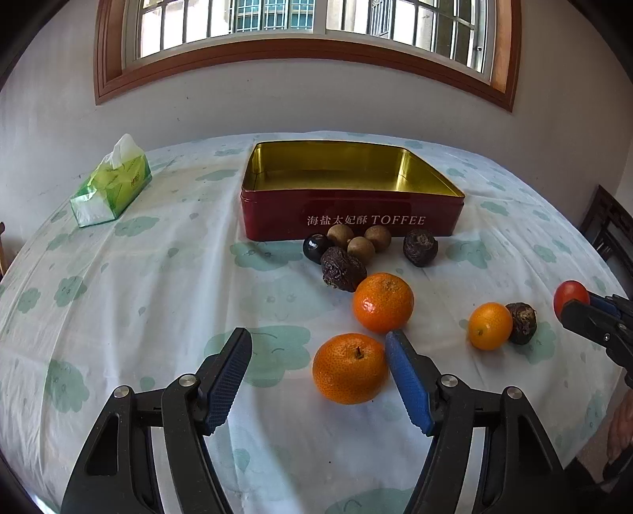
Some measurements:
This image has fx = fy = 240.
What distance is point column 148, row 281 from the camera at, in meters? About 0.177m.
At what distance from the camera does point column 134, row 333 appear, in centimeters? About 13.9cm.
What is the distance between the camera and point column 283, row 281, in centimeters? About 18.9cm.
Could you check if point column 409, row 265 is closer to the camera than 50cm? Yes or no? Yes.
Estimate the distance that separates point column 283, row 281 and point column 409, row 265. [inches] About 4.4in.
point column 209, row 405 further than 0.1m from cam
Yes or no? No.
